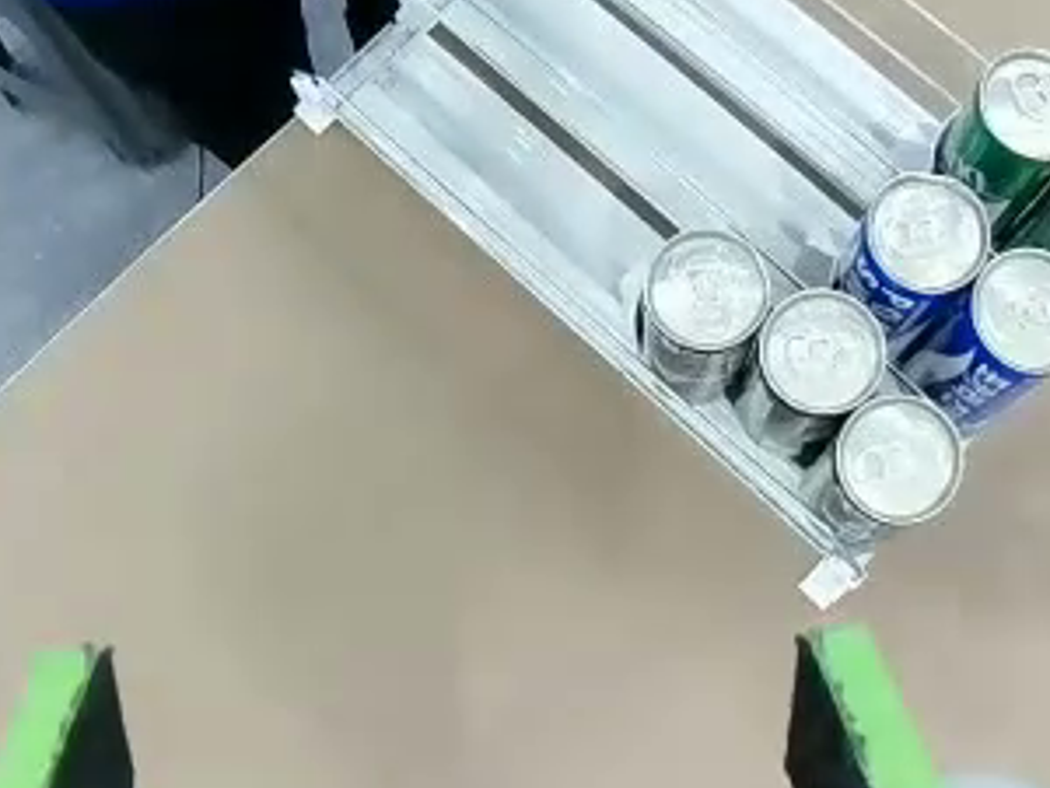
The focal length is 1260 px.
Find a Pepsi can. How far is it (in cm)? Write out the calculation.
Pixel: (925, 232)
Endpoints: (862, 299), (971, 190)
Apparent size = sqrt((971 - 862)**2 + (299 - 190)**2) = 154 px
Actual size ~ 6.4 cm
Depth = focal length * actual size / apparent size = 1260 * 6.4 / 154 = 52.4 cm
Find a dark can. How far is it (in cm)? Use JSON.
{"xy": [1020, 327], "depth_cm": 46.6}
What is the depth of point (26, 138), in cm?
170.7
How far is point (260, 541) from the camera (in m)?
0.618
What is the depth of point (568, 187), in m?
0.649
